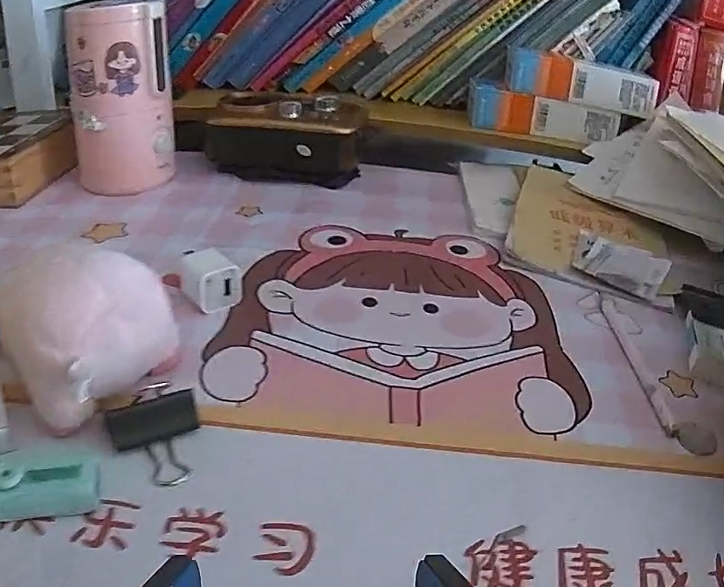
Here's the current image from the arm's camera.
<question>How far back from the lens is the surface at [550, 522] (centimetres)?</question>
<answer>25.5 cm.</answer>
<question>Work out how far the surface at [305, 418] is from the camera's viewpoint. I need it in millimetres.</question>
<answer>299 mm.</answer>
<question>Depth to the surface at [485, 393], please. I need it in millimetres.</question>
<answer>325 mm.</answer>
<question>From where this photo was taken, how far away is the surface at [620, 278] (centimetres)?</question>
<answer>43.5 cm.</answer>
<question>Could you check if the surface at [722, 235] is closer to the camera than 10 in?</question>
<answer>No.</answer>
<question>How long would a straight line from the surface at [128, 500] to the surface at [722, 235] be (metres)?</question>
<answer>0.449 m.</answer>
